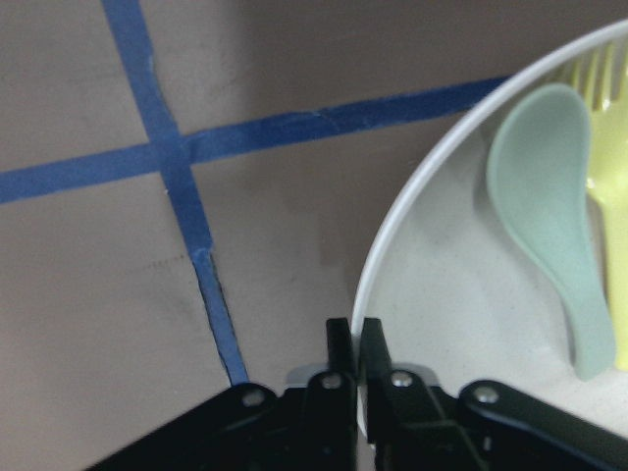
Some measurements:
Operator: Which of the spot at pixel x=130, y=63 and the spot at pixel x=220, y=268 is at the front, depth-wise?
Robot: spot at pixel x=130, y=63
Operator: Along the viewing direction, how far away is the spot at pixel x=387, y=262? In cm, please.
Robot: 17.9
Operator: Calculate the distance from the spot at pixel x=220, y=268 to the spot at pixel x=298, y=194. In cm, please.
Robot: 4.1
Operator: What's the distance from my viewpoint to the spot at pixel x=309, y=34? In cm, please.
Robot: 14.0
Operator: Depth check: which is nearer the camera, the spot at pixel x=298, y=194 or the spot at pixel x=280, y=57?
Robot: spot at pixel x=280, y=57
